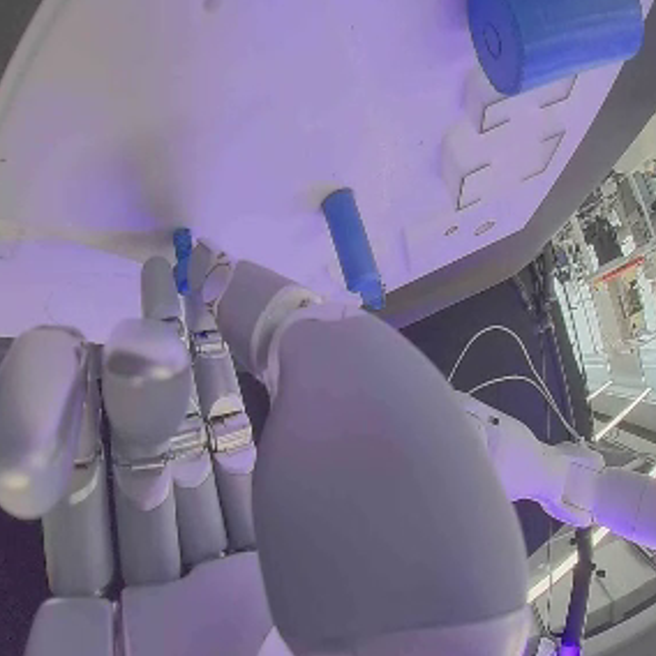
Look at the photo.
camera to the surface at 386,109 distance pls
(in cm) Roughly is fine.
The camera is 12 cm from the surface at 386,109.
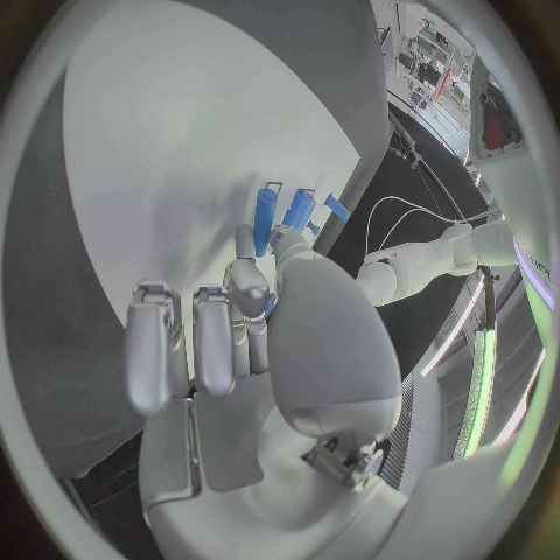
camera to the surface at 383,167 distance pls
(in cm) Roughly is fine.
The camera is 52 cm from the surface at 383,167.
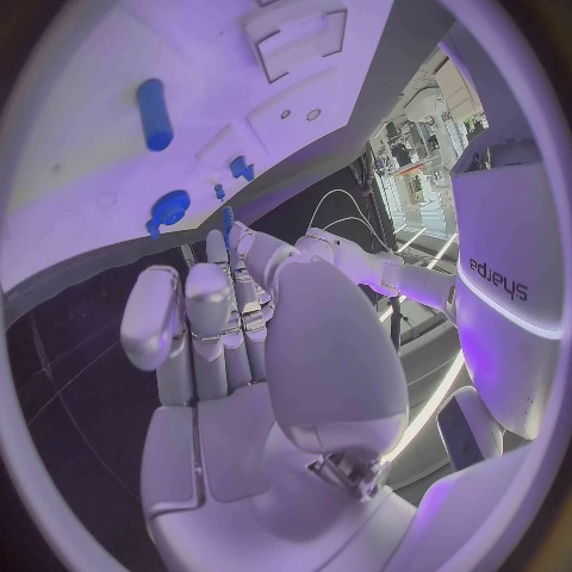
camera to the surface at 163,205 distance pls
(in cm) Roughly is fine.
The camera is 17 cm from the surface at 163,205.
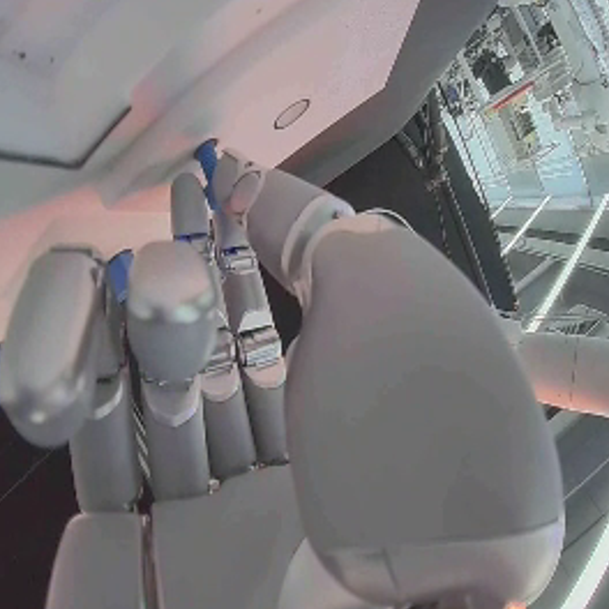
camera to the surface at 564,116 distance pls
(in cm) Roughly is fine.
The camera is 205 cm from the surface at 564,116.
